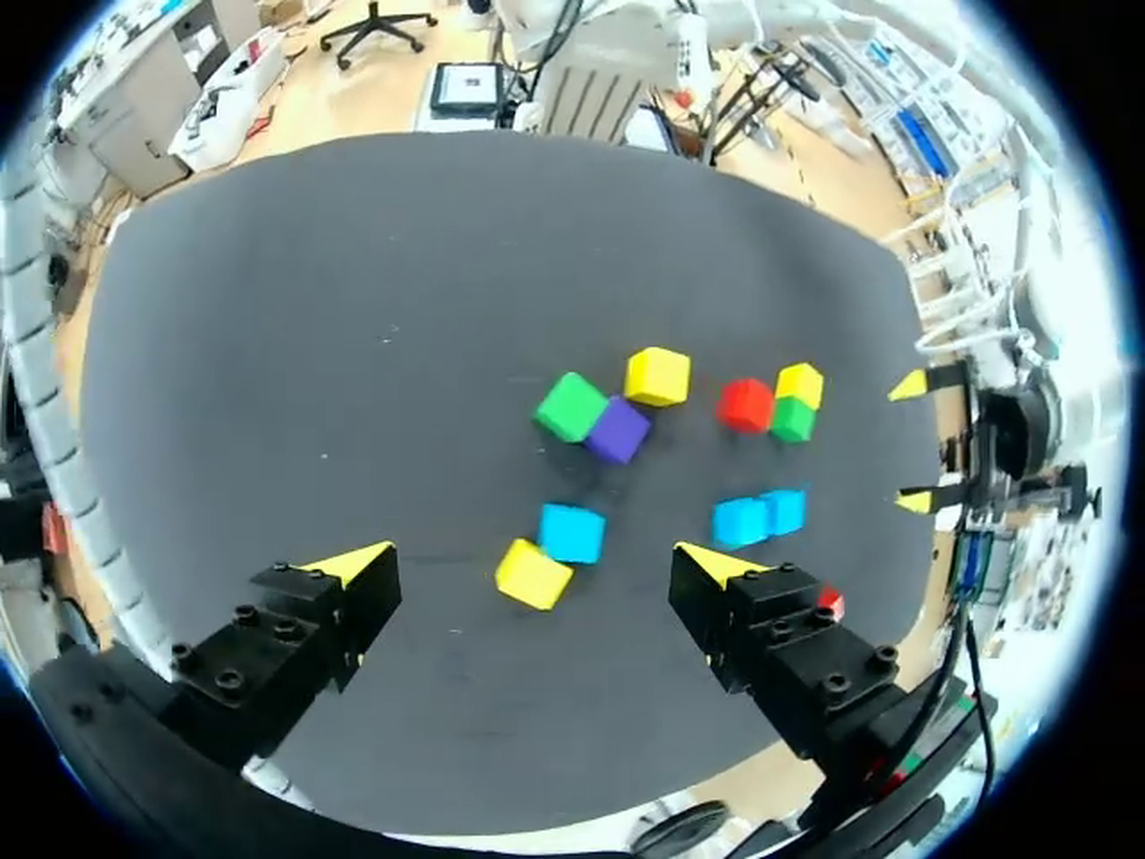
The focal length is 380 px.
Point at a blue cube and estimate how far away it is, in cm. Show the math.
Position in the image: (571, 532)
Edges: (538, 529), (604, 539)
Size in pixels = sqrt((604 - 538)^2 + (539 - 529)^2) = 67 px
Actual size: about 3.9 cm
Depth = focal length * actual size / size in pixels = 380 * 3.9 / 67 = 22.1 cm
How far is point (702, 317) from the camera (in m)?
0.280
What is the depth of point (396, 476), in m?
0.223
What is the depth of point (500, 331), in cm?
24.5
